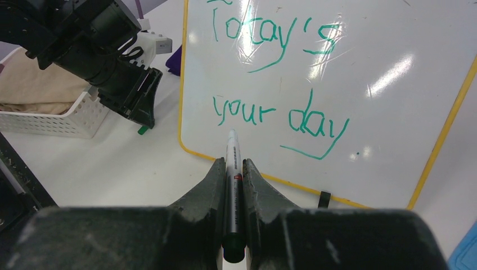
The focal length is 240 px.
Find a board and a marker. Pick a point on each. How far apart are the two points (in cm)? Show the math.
Board: pixel (335, 78), depth ≈ 29.0 cm
Marker: pixel (234, 242), depth ≈ 9.4 cm
Offset across the image ≈ 16.2 cm
Depth offset = 29.0 - 9.4 = 19.6 cm
Straight-line distance = √(offset across the image² + depth offset²) = √(16.2² + 19.6²) = 25.4 cm
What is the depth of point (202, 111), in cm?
37.6
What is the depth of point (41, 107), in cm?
46.9
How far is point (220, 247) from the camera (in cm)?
9.7
